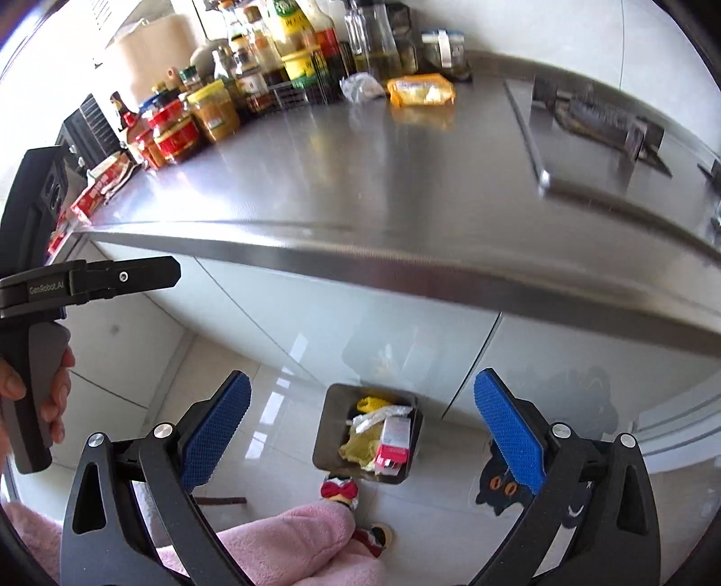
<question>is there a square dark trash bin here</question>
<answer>Yes</answer>
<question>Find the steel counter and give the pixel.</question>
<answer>(383, 180)</answer>
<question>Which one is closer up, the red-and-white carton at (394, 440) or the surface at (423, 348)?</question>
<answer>The surface at (423, 348)</answer>
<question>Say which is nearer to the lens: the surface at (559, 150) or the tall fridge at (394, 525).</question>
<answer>This image doesn't seem to have a tall fridge in it.</answer>
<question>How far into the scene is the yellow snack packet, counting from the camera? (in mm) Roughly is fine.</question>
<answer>276 millimeters</answer>
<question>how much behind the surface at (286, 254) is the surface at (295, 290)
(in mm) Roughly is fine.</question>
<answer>107 millimeters</answer>
